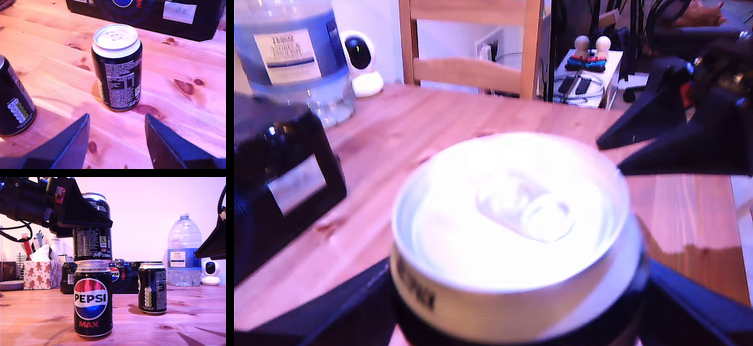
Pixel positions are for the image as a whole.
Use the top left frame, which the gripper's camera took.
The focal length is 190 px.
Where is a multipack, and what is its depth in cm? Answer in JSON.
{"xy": [153, 3], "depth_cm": 39.5}
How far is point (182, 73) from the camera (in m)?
0.336
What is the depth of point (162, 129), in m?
0.105
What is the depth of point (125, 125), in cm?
27.1
